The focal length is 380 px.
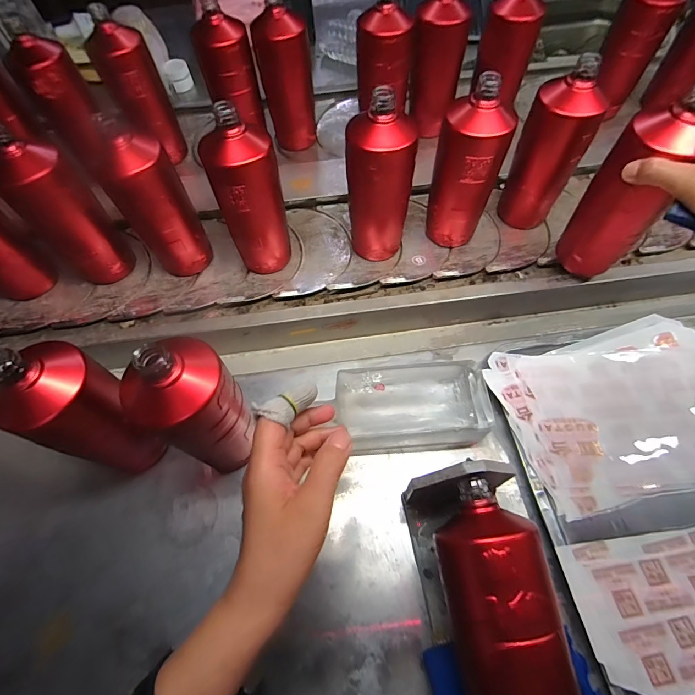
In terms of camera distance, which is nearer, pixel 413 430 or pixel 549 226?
pixel 413 430

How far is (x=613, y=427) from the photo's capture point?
456mm

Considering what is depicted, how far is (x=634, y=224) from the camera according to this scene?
0.425 meters

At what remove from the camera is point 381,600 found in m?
0.383

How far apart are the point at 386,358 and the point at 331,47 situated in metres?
0.769

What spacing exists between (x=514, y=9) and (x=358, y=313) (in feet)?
1.600

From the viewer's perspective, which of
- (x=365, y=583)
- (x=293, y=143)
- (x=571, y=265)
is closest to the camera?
(x=365, y=583)

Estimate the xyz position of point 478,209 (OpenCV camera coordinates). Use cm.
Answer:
(18.2, -19.2, 52.7)

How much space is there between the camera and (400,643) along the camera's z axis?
0.363m

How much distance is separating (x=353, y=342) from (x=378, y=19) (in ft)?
1.508

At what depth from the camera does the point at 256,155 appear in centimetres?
42.3

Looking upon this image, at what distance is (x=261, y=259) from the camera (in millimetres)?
530

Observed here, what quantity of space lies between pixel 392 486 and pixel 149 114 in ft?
2.191

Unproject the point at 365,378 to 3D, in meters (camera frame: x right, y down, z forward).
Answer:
(0.021, 0.037, 0.450)

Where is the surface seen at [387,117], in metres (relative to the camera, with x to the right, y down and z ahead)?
(0.043, -0.248, 0.408)

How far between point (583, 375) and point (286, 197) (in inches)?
20.19

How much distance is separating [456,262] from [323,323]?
8.47 inches

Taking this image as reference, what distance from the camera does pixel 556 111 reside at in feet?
1.452

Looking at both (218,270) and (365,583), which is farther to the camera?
(218,270)

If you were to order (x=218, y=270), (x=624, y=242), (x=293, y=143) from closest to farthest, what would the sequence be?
(x=624, y=242) → (x=218, y=270) → (x=293, y=143)

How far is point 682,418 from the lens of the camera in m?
0.455

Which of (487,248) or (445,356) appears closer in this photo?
(445,356)

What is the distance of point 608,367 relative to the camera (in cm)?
48.7
